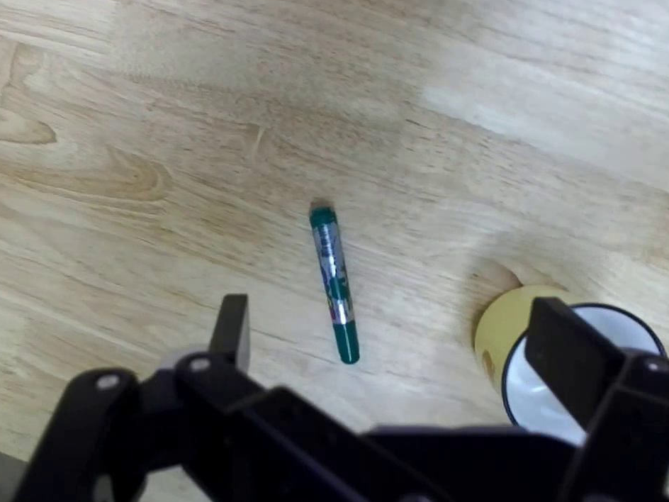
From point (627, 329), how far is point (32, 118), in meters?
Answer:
0.433 m
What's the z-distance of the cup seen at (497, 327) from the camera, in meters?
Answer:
0.358 m
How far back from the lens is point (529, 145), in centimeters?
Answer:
38.7 cm
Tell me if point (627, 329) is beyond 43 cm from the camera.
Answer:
nope
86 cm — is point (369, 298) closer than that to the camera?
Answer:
yep
